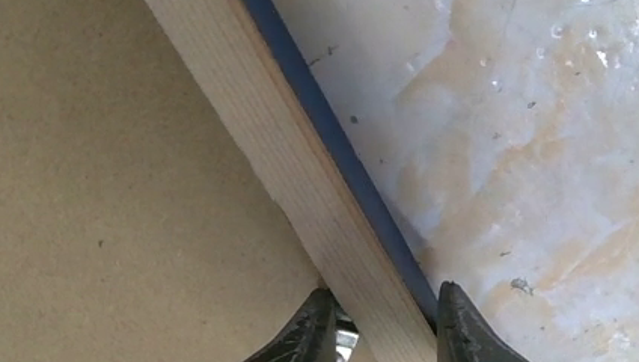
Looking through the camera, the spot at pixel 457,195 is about 5.8 in away.
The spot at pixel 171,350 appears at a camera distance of 6.8 in.
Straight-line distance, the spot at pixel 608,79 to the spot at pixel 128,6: 3.9 in.
